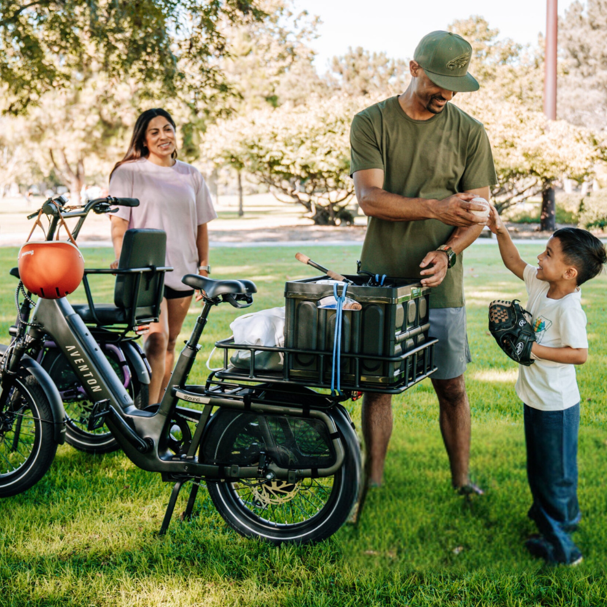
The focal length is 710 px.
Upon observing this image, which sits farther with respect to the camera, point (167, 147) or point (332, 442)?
point (167, 147)

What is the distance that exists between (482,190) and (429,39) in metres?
0.80

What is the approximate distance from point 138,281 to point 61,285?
27.1 inches

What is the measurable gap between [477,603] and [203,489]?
1.65 metres

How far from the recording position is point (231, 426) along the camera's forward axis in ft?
10.8

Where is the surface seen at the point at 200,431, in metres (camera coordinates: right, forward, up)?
(-0.48, 3.32, -0.60)

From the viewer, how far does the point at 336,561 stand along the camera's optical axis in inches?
123

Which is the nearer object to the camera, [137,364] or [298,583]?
[298,583]

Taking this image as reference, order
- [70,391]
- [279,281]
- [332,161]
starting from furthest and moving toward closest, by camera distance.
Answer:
[332,161] → [279,281] → [70,391]

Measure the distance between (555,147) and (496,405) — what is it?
17592 millimetres

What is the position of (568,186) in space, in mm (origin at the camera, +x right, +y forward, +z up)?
(20820, 55623, 9192)

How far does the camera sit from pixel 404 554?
3.15 meters

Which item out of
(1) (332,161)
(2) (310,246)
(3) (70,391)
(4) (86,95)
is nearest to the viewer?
(3) (70,391)

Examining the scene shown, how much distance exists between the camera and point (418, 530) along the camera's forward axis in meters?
3.32

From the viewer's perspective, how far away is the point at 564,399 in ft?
10.2

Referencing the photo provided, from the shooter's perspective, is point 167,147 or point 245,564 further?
point 167,147

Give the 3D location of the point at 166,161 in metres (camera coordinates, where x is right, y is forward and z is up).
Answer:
(-0.95, 4.92, 0.99)

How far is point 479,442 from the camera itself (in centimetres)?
444

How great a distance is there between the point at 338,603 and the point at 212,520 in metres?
0.91

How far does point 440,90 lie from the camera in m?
3.28

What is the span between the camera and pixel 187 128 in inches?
1115

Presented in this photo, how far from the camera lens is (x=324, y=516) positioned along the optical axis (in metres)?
3.22

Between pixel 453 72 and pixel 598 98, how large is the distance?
160 feet
